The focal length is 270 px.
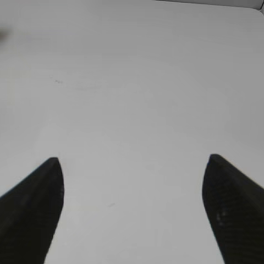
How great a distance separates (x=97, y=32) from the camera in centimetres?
52.2

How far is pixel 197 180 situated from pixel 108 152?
0.122m

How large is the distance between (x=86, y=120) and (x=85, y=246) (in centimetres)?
17.2

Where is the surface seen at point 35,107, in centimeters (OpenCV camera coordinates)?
(-14.3, -3.7, 40.6)

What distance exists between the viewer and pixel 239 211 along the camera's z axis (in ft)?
0.291

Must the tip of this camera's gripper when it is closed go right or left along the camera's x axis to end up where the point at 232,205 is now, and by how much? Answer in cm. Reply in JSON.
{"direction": "right", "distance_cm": 3.3}

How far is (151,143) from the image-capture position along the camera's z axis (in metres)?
0.377

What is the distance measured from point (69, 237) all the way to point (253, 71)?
401 millimetres

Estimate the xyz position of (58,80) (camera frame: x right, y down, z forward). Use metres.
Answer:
(-0.120, -0.085, 0.441)

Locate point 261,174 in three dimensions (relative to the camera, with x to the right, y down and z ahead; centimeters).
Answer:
(17.1, 5.5, 35.7)

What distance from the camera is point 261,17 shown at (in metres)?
0.583

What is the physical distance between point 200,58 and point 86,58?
0.207 meters

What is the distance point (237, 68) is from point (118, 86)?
8.63 inches

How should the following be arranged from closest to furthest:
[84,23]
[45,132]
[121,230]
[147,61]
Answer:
1. [121,230]
2. [45,132]
3. [147,61]
4. [84,23]

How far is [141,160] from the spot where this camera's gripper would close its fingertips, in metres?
0.239

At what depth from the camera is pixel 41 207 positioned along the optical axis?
9.5 centimetres

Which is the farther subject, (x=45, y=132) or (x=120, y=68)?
(x=120, y=68)

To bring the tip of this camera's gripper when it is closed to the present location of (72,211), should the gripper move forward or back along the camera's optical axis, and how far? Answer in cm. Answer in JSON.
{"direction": "forward", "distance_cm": 19.6}

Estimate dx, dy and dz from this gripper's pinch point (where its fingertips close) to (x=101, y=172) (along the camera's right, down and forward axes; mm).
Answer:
(-40, 31, 227)

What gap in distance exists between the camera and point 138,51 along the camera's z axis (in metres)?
0.496

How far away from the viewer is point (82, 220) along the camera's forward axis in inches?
12.31

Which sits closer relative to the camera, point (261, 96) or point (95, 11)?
point (261, 96)

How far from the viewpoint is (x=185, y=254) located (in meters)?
0.296

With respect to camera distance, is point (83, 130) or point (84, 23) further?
point (84, 23)

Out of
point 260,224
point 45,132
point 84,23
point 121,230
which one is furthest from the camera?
point 84,23

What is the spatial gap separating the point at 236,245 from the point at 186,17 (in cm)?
56.1

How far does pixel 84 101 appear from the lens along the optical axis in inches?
16.38
